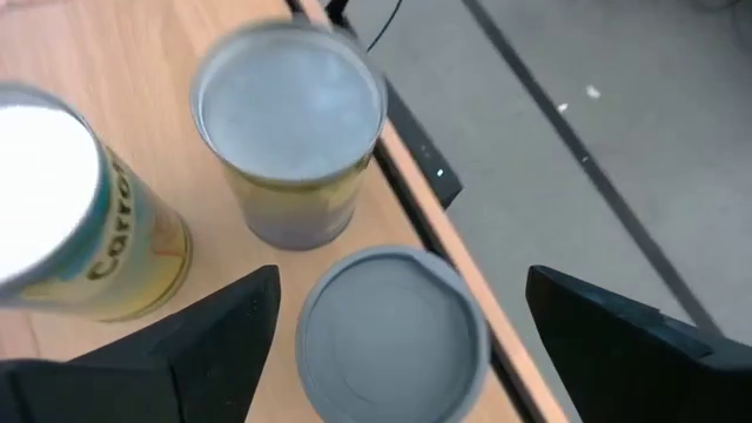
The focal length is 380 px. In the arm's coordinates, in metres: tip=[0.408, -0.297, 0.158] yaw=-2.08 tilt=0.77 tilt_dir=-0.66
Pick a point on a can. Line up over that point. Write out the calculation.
Can: at (393, 334)
Where the gripper would land: (391, 296)
Error right in the image ≈ 0.001 m
Error up in the image ≈ -0.013 m
Image right, in the arm's axes = (cos(yaw), sin(yaw)) = (cos(-2.08), sin(-2.08)) = (-0.487, -0.873)
Image up, in the arm's axes = (-sin(yaw), cos(yaw)) = (0.873, -0.487)
Move = error right × image right + error up × image up = 0.001 × (-0.487, -0.873) + (-0.013) × (0.873, -0.487) = (-0.012, 0.005) m
New position = tip + move = (0.408, -0.297) + (-0.012, 0.005) = (0.396, -0.292) m
Length of the move = √((-0.012)² + 0.005²) = 0.013 m
Lined up already (within 0.02 m)? 0.013 < 0.02, so yes
